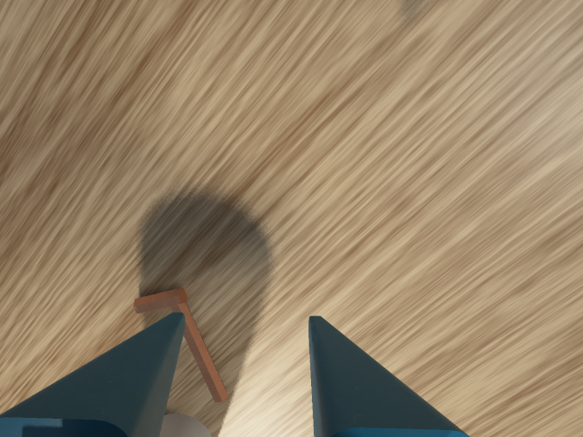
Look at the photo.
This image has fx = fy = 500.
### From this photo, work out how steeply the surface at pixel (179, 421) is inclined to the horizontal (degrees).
~81°.

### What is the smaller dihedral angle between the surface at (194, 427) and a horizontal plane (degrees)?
~81°.

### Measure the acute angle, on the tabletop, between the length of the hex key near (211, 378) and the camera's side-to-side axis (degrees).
~70°.

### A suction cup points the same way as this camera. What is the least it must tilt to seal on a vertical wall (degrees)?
~66°.

